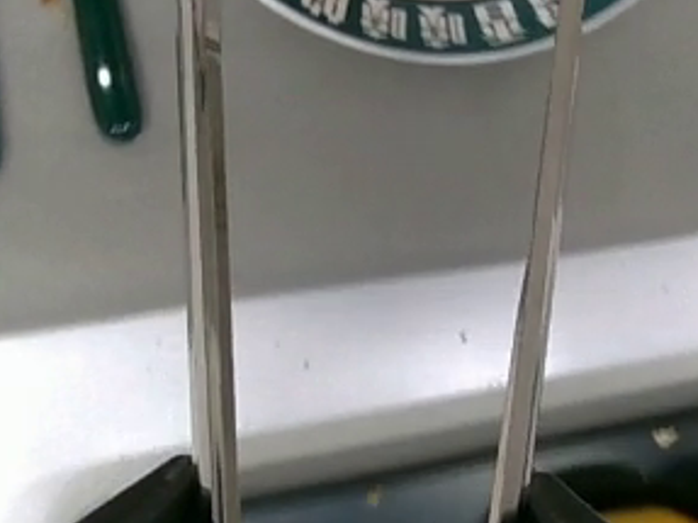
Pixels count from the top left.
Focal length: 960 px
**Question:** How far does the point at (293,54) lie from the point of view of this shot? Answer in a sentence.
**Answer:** I'd say 0.301 m.

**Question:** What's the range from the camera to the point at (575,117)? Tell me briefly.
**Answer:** 0.322 m.

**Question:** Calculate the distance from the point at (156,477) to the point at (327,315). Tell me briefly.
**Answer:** roughly 0.199 m

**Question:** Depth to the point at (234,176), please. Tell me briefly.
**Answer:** Roughly 0.306 m from the viewpoint.

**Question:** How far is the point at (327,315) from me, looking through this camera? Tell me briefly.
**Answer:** 0.332 m, roughly.

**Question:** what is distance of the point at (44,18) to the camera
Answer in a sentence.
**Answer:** The camera is 0.286 m from the point at (44,18).

